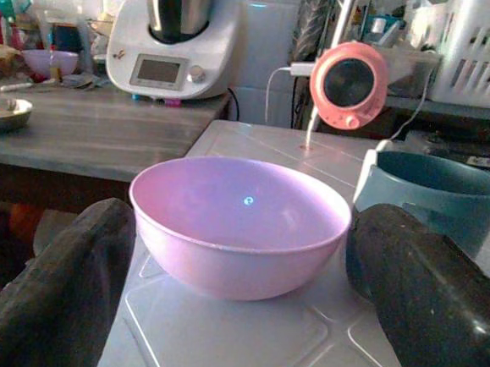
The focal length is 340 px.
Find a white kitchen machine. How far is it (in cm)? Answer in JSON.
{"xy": [171, 48], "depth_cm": 79.0}
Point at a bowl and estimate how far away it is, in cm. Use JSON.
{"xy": [240, 228], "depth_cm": 29.0}
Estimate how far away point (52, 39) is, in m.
1.018
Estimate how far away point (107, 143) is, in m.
0.517
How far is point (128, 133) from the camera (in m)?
0.570
